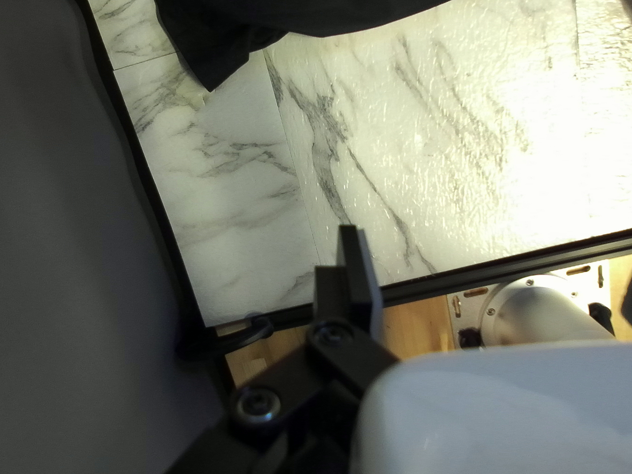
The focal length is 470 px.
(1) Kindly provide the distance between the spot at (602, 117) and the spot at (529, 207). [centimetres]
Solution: approximately 11.4 cm
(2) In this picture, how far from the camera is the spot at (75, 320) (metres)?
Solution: approximately 0.384 m
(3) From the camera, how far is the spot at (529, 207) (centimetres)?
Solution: approximately 54.5 cm
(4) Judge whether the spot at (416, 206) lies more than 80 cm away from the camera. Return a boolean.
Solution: false
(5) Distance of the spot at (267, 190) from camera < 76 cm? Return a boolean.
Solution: true
